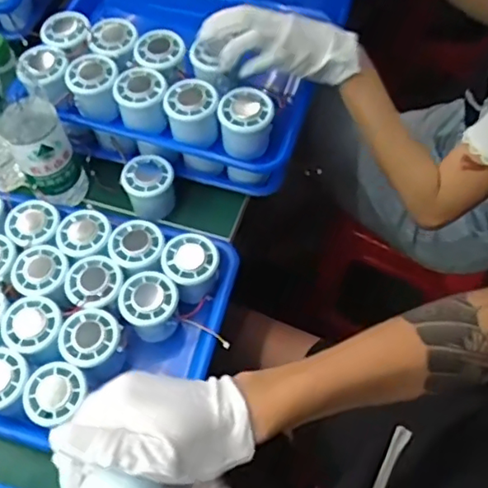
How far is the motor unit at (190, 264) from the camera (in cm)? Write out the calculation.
Endpoints: (190, 233), (190, 304)
Physical size ≈ 7.5 cm
Size in the image = 304 - 233 = 71 px
Focal length ≈ 580 px
Distance from the camera = focal length * physical size / size in the image = 580 * 7.5 / 71 = 61.3 cm
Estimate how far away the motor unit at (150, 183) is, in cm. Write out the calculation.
Endpoints: (150, 154), (151, 221)
Physical size ≈ 7.6 cm
Size in the image = sqrt((151 - 150)^2 + (221 - 154)^2) = 67 px
Distance from the camera = focal length * physical size / size in the image = 580 * 7.6 / 67 = 65.8 cm
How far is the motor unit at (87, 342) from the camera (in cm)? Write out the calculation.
Endpoints: (93, 308), (93, 385)
Physical size ≈ 7.6 cm
Size in the image = 385 - 308 = 77 px
Distance from the camera = focal length * physical size / size in the image = 580 * 7.6 / 77 = 57.2 cm
